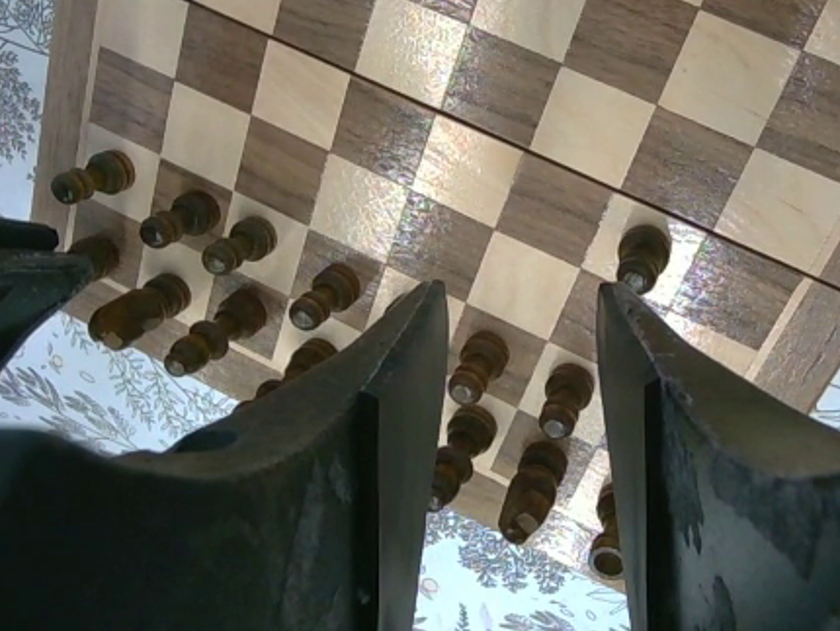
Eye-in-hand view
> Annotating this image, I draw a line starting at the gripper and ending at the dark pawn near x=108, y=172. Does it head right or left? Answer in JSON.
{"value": "left"}
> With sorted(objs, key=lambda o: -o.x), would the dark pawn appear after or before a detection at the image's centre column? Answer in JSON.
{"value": "after"}
